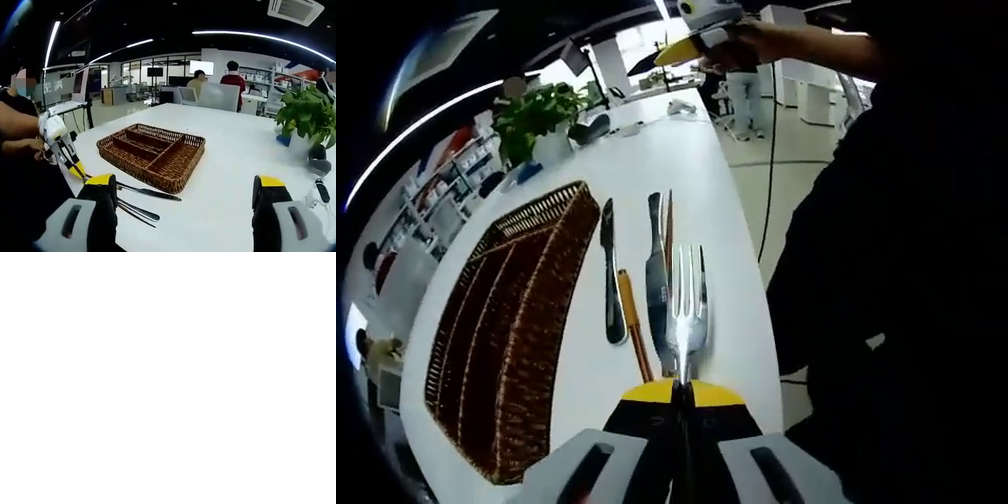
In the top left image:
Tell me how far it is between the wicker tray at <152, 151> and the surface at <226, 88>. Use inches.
approximately 42.6 in
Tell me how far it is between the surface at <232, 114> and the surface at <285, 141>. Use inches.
approximately 22.8 in
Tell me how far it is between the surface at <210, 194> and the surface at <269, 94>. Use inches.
approximately 98.6 in
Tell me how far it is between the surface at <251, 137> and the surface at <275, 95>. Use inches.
approximately 81.5 in
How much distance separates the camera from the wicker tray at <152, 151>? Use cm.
approximately 38.7 cm
